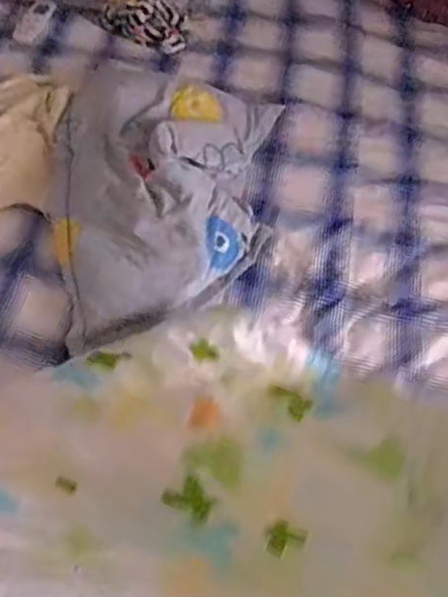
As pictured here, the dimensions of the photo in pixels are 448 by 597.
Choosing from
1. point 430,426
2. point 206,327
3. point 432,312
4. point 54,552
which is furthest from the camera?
point 432,312

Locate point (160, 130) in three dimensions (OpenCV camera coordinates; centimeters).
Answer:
(-10.9, -28.7, 107.2)

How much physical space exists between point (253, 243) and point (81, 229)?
0.980 ft

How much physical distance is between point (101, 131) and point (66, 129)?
0.075m

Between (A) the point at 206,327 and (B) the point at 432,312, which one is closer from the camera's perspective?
(A) the point at 206,327

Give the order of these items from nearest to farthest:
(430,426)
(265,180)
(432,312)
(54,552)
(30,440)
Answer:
(54,552) → (30,440) → (430,426) → (432,312) → (265,180)

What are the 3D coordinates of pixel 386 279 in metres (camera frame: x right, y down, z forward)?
(0.275, -0.032, 1.097)

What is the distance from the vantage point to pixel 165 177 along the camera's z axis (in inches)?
39.85

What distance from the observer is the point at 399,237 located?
1161 mm

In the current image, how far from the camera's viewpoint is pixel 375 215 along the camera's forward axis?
46.78 inches

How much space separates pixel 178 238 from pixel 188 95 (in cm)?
36.1

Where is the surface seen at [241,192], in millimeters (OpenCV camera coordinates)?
(31, -195, 1166)

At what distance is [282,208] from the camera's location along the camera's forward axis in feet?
3.838

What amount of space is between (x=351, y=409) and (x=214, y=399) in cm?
18.9

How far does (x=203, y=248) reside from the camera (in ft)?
3.246

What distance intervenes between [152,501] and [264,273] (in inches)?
19.51

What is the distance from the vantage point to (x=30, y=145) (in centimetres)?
114.4

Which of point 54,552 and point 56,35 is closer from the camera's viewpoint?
point 54,552

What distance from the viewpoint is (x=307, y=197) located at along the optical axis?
3.918 feet

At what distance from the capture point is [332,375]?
941mm

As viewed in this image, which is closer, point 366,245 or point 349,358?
point 349,358

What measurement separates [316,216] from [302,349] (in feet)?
1.121

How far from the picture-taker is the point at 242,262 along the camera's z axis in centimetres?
108.6
